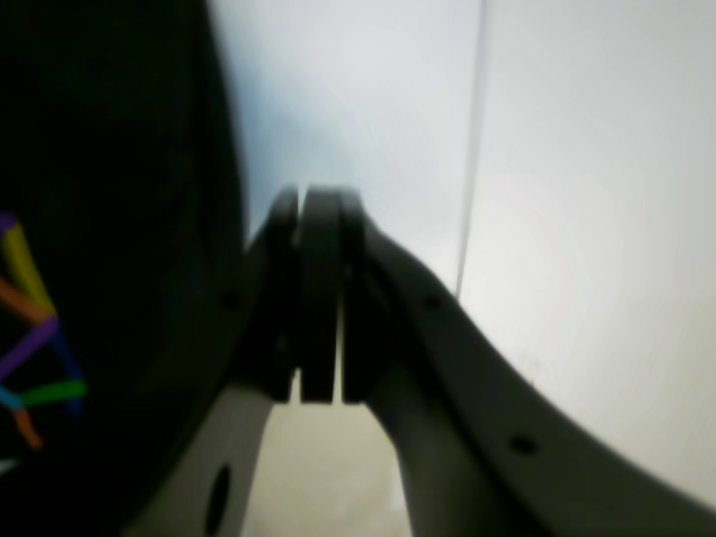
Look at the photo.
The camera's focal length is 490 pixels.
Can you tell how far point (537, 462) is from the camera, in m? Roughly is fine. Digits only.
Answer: 0.06
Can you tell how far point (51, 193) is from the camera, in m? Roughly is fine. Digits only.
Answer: 0.18
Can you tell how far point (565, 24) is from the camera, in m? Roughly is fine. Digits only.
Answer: 0.18
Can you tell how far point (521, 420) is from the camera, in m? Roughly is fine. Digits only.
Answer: 0.06
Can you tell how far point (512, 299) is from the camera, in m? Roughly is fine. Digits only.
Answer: 0.21
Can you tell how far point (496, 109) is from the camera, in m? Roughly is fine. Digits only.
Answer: 0.19
